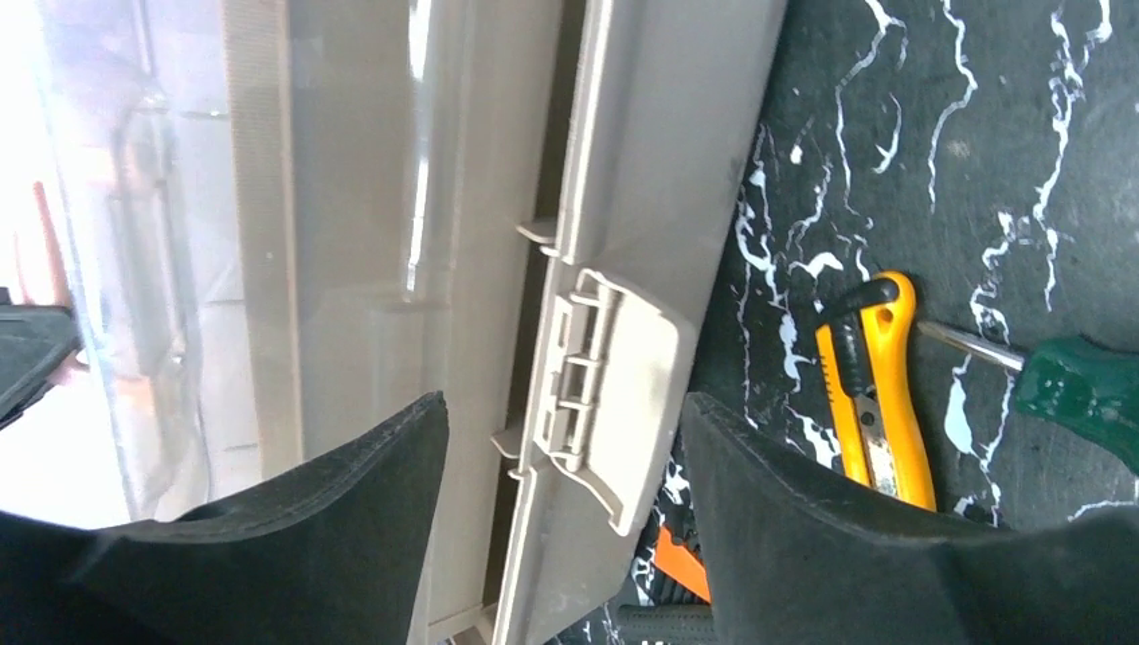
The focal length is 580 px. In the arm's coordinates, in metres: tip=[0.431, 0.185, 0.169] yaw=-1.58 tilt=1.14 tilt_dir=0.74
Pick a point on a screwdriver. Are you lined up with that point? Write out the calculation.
Screwdriver: pixel (1077, 382)
Spot straight below the gripper: (833, 344)
Error right in the image ~ 0.076 m
Error up in the image ~ 0.001 m
Image right, in the arm's axes = (cos(yaw), sin(yaw)) = (cos(-1.58), sin(-1.58)) = (-0.009, -1.000)
Image up, in the arm's axes = (-sin(yaw), cos(yaw)) = (1.000, -0.009)
Move = error right * image right + error up * image up = 0.076 * (-0.009, -1.000) + 0.001 * (1.000, -0.009) = (0.000, -0.076) m
Target = tip + move = (0.431, 0.185) + (0.000, -0.076) = (0.431, 0.109) m
Length of the move = sqrt(0.000**2 + (-0.076)**2) = 0.076 m
Lined up (within 0.02 m)? 0.076 >= 0.02, so no
